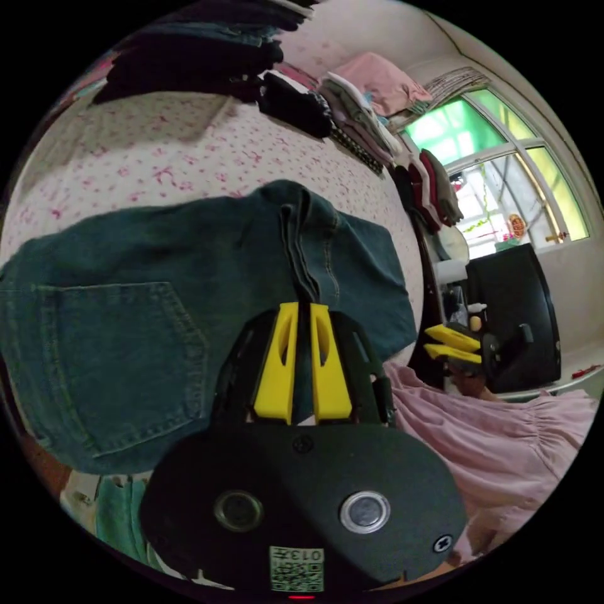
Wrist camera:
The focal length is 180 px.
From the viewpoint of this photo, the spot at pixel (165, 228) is 11.3 cm away.
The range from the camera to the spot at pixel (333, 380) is 7.2 cm.
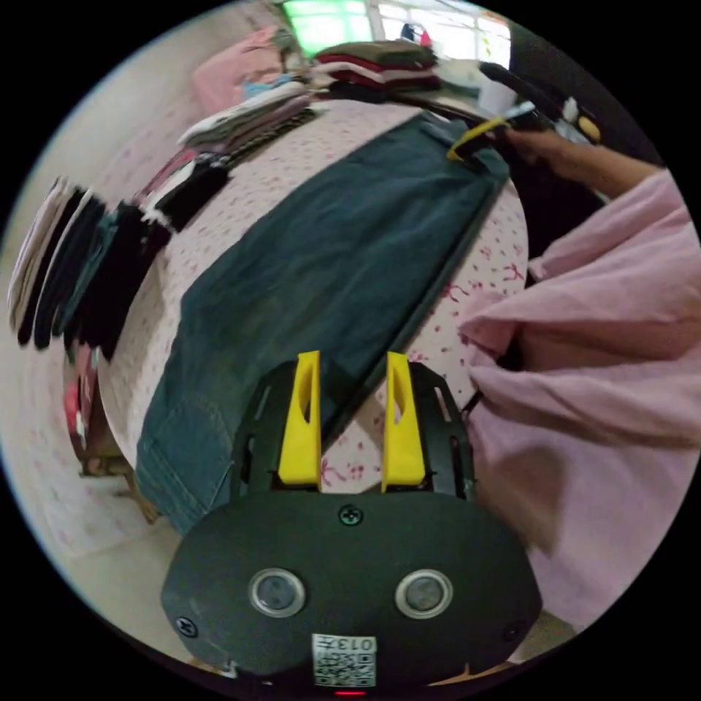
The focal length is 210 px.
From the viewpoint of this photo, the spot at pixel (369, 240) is 20.9 cm away.
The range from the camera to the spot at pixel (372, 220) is 21.3 cm.
